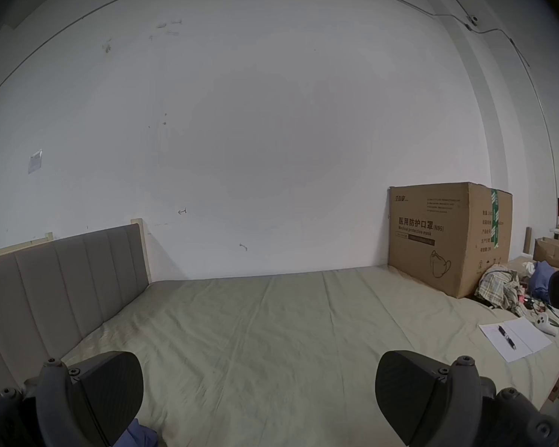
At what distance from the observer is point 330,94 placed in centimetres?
114.1

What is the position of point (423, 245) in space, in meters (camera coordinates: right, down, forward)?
(0.755, 0.093, 0.953)

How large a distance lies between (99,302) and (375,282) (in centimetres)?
123.6

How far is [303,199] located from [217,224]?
499mm

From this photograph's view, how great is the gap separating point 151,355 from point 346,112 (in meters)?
1.49

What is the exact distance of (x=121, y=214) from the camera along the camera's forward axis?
1050mm

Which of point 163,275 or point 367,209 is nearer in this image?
point 163,275

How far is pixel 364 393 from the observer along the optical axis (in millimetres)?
324

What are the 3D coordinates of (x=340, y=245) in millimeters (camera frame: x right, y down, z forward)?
(363, 128, 1233)

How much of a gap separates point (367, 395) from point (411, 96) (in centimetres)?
172.7

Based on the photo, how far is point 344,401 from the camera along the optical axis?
310 mm

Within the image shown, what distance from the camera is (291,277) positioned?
1.09 m

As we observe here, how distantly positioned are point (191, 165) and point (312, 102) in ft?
2.58

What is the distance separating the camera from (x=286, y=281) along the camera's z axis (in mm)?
1043

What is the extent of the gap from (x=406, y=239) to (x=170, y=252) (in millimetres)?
1366

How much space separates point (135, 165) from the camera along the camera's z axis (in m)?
1.04

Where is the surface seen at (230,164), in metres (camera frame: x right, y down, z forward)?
(-0.262, -0.329, 1.120)

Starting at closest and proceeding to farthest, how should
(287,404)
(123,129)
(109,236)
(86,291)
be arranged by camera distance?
(287,404), (86,291), (109,236), (123,129)

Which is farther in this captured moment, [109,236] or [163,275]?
[163,275]

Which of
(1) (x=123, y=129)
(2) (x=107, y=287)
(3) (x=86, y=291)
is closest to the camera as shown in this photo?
(3) (x=86, y=291)

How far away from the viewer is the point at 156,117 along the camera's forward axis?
1.04 meters

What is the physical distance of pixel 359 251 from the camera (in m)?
1.25

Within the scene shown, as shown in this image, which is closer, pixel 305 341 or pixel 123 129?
pixel 305 341
